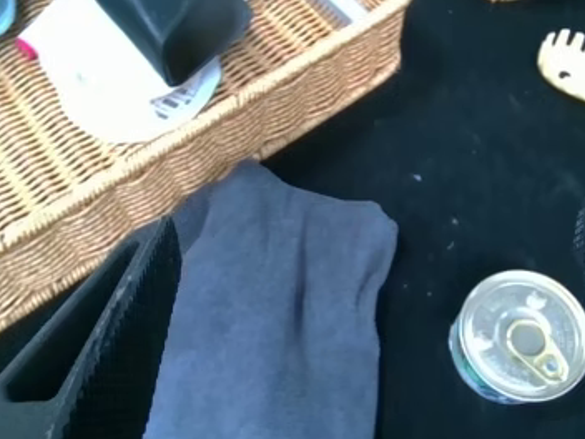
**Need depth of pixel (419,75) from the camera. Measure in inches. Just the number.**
14.7

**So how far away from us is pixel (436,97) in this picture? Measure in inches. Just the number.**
14.4

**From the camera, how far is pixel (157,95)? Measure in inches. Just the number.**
13.5

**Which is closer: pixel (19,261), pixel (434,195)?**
pixel (19,261)

